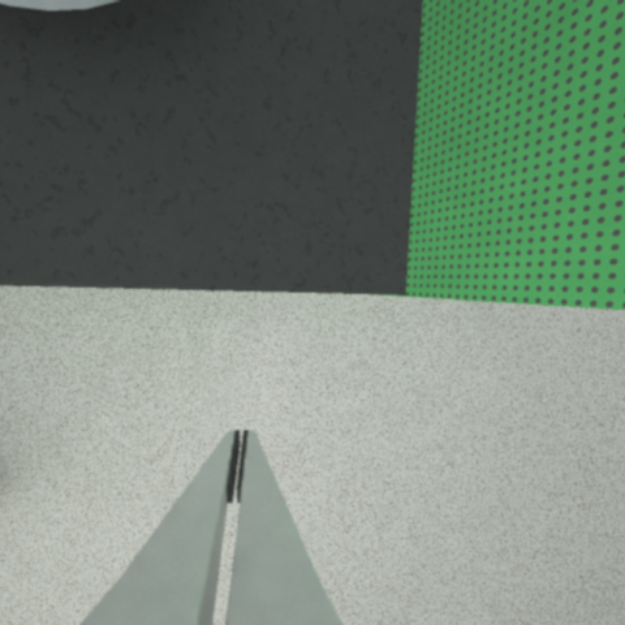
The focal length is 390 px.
> How much approach distance remains between the fingertips and point column 152, row 202?
a: 4.7 cm
b: 16.4 cm
c: 8.7 cm
c
> Give the vertical distance between the gripper's pointing direction and point column 152, row 202 in the hand-mounted camera view.
a: up by 6.9 cm
b: down by 6.9 cm
a
> Left/right offset of point column 152, row 202 with respect to the end effector?
a: left by 4.7 cm
b: right by 4.7 cm
a
